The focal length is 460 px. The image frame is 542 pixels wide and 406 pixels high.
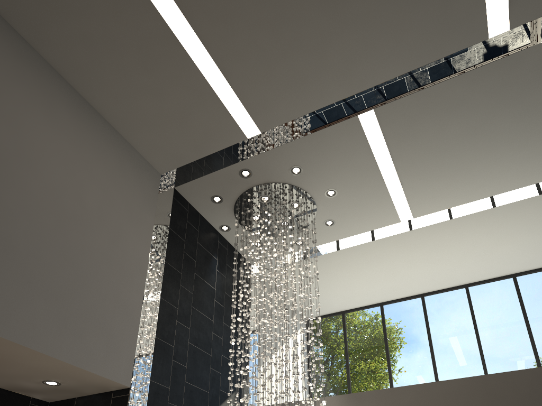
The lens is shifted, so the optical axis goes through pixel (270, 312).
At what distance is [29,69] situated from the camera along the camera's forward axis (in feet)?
15.5

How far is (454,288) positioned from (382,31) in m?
5.81

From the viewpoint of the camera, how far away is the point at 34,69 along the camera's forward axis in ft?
15.7

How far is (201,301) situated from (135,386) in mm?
1960

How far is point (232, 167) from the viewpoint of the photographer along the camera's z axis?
6.37 m

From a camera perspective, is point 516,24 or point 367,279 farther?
point 367,279

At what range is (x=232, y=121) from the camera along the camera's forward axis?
5.68 m

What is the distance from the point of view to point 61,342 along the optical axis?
4.37 meters

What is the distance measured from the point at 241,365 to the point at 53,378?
10.4 feet

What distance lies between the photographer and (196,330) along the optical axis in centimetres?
647

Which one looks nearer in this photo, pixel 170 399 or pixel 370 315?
pixel 170 399

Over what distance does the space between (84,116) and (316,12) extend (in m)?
2.82

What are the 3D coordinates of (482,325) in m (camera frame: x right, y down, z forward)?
(4.07, 0.26, 8.75)

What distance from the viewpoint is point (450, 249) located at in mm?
8129

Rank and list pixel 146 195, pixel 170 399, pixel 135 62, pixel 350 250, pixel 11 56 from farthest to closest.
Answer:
pixel 350 250
pixel 146 195
pixel 170 399
pixel 135 62
pixel 11 56

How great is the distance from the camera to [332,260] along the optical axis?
8.46m

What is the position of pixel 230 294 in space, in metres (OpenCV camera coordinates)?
(-0.67, -0.30, 7.59)

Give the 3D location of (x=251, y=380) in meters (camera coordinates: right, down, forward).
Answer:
(-0.32, 1.14, 7.63)

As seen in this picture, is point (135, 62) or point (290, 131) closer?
point (135, 62)

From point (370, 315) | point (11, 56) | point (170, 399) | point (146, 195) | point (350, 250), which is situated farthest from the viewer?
point (370, 315)

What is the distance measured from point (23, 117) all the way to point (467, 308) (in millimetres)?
7997

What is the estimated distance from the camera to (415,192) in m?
6.81

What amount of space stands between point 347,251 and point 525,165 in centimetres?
301
